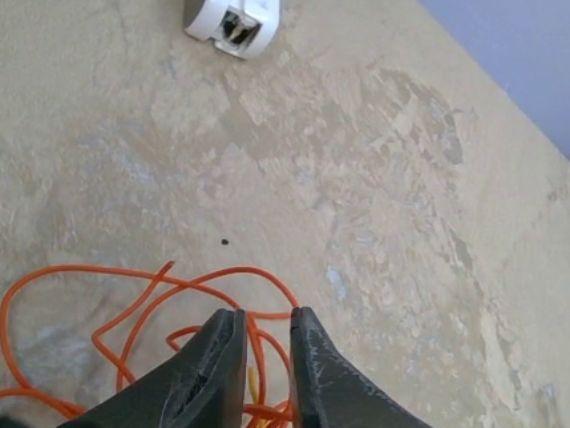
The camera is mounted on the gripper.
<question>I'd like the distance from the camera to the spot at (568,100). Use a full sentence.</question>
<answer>The camera is separated from the spot at (568,100) by 0.446 m.</answer>
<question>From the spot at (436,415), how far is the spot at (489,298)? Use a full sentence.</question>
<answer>Measured in 3D, the distance from the spot at (436,415) to the spot at (489,298) is 0.086 m.</answer>
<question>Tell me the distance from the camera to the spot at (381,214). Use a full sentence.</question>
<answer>The z-distance from the camera to the spot at (381,214) is 0.291 m.</answer>
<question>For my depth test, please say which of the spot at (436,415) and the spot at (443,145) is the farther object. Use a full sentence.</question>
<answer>Of the spot at (436,415) and the spot at (443,145), the one sitting further away is the spot at (443,145).</answer>
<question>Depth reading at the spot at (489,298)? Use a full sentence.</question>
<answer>In this image, the depth of the spot at (489,298) is roughly 0.313 m.</answer>
